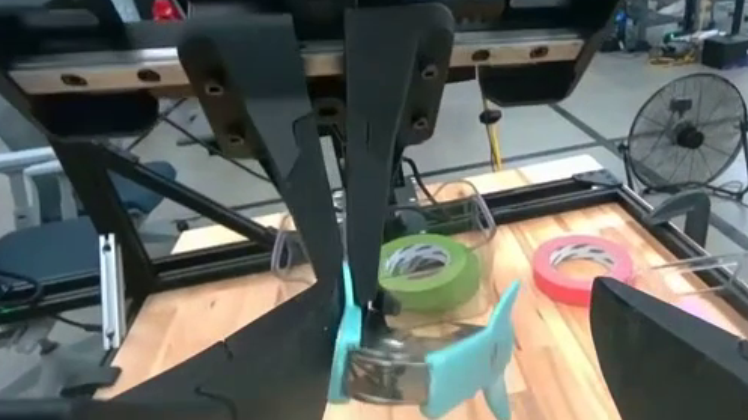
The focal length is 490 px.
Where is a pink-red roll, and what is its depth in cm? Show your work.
Location: (583, 268)
Opposite edges: (531, 261), (632, 279)
Span in pixels = √((632 - 531)² + (279 - 261)²) = 103 px
True span ≈ 12.0 cm
Distance from the camera = focal length · true span / span in pixels = 490 · 12.0 / 103 = 57.1 cm
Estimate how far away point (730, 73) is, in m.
3.896
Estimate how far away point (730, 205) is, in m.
2.275
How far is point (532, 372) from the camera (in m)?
0.498
